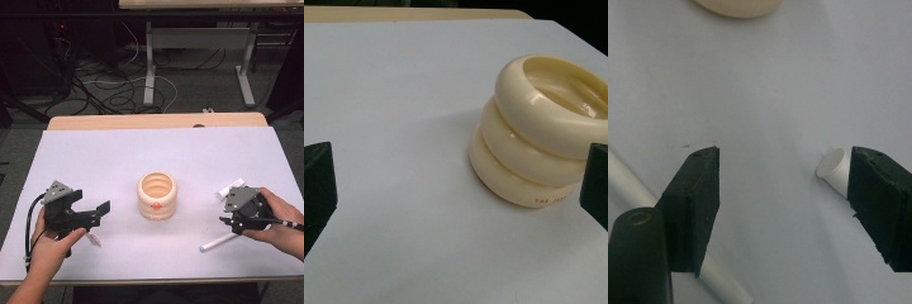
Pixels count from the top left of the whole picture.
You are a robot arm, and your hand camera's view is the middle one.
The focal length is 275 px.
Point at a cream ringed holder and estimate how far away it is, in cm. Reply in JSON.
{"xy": [551, 139], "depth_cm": 18.0}
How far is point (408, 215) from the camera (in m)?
0.210
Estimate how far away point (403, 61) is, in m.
0.354
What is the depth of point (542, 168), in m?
0.197
